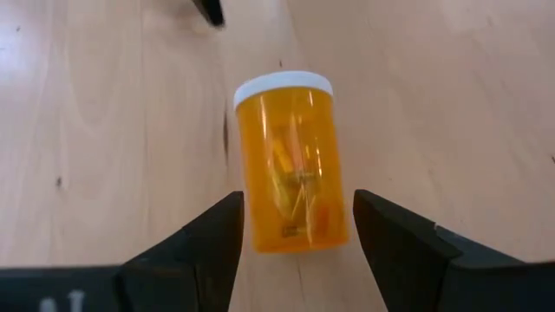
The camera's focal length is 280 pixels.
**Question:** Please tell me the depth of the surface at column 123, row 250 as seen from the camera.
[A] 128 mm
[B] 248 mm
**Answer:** [A]

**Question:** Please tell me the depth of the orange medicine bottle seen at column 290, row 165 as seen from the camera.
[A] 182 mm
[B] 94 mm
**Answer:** [B]

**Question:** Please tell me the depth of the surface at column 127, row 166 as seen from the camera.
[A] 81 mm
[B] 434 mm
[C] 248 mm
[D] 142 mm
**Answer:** [D]

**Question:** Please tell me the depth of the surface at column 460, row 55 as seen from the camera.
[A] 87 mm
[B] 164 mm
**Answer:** [B]

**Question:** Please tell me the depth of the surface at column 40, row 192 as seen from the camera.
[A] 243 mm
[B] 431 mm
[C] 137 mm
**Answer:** [C]

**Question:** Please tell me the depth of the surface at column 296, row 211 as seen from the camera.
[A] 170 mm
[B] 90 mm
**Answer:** [B]

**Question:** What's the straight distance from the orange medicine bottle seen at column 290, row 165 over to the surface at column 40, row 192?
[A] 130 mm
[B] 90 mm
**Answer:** [A]

